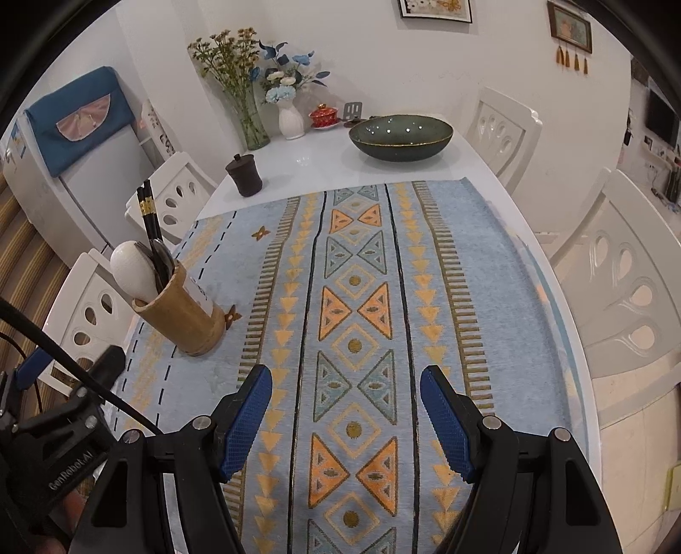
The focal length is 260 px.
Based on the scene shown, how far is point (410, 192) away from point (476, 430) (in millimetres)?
492

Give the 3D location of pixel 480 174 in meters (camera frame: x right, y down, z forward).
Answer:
(0.318, -0.293, 0.491)

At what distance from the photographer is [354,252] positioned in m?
0.396

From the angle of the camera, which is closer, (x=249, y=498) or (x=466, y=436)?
(x=466, y=436)

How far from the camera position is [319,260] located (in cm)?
40.1

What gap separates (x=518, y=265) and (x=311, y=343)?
30.9 centimetres

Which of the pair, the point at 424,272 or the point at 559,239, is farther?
the point at 559,239

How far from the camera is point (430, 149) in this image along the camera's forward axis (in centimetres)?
48.3

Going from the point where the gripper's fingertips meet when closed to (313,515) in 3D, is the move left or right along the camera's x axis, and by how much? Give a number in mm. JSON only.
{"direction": "left", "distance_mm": 31}

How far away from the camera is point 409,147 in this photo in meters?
0.469

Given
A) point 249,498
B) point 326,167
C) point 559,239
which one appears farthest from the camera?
point 326,167

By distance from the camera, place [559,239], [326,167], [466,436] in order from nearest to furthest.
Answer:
1. [466,436]
2. [559,239]
3. [326,167]

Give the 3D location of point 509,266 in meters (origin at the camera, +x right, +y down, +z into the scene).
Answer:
(0.238, -0.050, 0.318)

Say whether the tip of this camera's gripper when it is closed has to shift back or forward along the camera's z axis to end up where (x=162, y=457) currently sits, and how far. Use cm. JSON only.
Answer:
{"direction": "back", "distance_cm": 7.1}

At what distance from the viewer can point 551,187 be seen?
3.080 ft

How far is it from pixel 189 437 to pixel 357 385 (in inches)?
9.08

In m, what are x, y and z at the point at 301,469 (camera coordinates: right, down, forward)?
(-0.043, 0.177, 0.235)

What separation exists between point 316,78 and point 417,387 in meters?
0.994

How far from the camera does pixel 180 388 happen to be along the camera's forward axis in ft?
1.040

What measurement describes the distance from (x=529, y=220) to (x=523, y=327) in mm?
1298

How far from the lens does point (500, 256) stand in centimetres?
33.3

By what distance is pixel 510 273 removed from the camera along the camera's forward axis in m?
0.311

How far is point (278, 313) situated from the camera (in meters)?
0.360

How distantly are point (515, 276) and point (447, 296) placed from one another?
108 millimetres

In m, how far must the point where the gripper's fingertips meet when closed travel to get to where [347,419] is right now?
0.159

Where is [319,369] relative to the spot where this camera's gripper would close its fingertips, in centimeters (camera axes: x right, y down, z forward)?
(-2.8, 4.3, 17.2)

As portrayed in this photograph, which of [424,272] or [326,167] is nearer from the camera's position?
[424,272]
